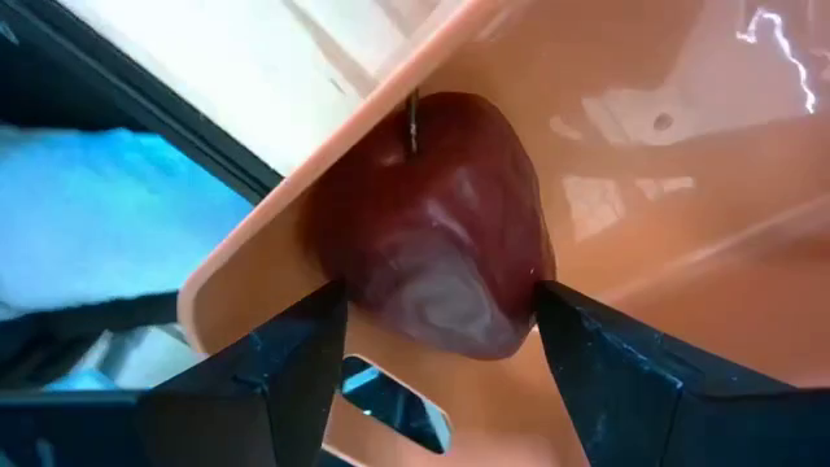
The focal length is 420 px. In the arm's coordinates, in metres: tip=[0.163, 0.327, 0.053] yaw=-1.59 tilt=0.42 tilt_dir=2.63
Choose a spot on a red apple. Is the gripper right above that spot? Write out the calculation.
Red apple: pixel (435, 247)
Where the gripper would land: (455, 306)
Error right in the picture ~ -0.006 m
Error up in the picture ~ 0.022 m
Picture right, in the arm's axes = (cos(yaw), sin(yaw)) = (cos(-1.59), sin(-1.59)) = (-0.019, -1.000)
Picture up, in the arm's axes = (-sin(yaw), cos(yaw)) = (1.000, -0.019)
Move = error right * picture right + error up * picture up = -0.006 * (-0.019, -1.000) + 0.022 * (1.000, -0.019) = (0.022, 0.006) m
Target = tip + move = (0.163, 0.327) + (0.022, 0.006) = (0.185, 0.333) m
Length of the move = sqrt(0.022**2 + 0.006**2) = 0.023 m
Lined up (within 0.02 m)? 0.023 >= 0.02, so no
